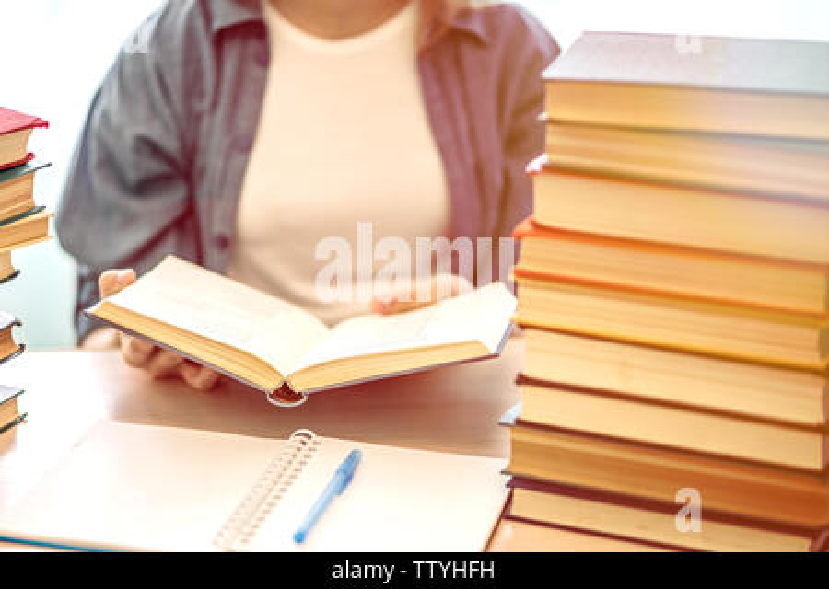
the spiral binding width - 1.7 centimeters
approx. length of the open book @ (297, 334) - 27.8 centimeters
the blue pen distance from viewpoint - 94.3 centimeters
